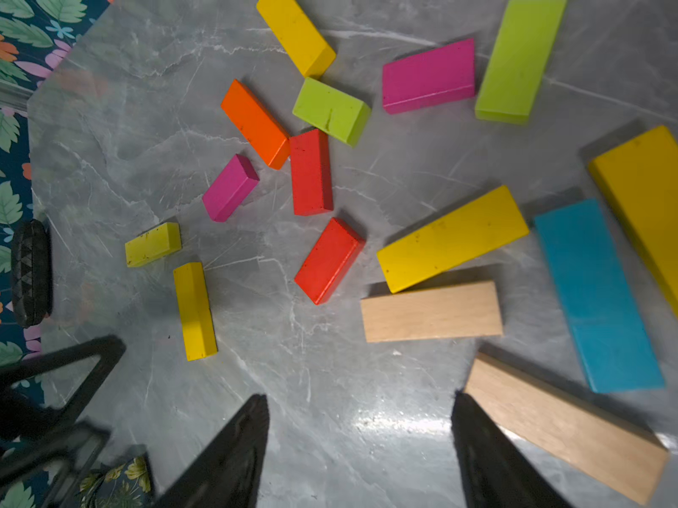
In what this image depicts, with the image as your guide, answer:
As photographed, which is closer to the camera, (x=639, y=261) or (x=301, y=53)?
(x=639, y=261)

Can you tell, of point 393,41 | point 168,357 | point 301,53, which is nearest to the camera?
point 393,41

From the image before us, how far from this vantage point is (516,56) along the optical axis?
158mm

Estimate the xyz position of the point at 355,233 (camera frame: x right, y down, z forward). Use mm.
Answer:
(14, -15, 219)

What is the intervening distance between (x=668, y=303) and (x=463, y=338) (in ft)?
0.33

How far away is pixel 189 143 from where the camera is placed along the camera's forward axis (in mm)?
320

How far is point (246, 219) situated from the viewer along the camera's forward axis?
10.97 inches

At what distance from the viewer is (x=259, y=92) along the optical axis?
0.887 feet

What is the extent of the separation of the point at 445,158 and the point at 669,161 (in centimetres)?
10.5

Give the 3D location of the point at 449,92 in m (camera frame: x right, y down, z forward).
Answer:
(0.070, -0.096, 0.177)

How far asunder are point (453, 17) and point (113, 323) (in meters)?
0.50

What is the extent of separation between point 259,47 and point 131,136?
0.747 feet

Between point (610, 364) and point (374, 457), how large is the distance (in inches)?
6.37

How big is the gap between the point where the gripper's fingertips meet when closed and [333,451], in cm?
17.0

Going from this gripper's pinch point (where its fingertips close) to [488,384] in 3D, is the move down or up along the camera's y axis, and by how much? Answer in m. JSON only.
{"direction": "down", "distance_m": 0.023}

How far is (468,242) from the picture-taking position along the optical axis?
0.17 metres

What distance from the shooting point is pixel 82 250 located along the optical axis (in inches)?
17.48

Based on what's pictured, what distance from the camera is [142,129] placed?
367mm

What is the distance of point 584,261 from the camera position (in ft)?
0.47

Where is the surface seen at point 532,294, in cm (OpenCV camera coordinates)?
(11.6, 2.2, 16.7)

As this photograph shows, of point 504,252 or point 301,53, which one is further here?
point 301,53

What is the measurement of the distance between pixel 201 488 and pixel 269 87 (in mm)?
278

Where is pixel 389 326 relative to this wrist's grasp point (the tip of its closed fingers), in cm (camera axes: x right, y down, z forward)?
(3.2, -0.3, 10.0)

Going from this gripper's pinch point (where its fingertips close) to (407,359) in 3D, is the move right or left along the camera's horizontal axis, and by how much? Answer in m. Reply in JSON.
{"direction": "right", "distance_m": 0.046}

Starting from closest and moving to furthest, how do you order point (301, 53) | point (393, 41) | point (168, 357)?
point (393, 41), point (301, 53), point (168, 357)

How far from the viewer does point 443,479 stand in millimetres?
193

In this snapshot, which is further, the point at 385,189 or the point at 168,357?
the point at 168,357
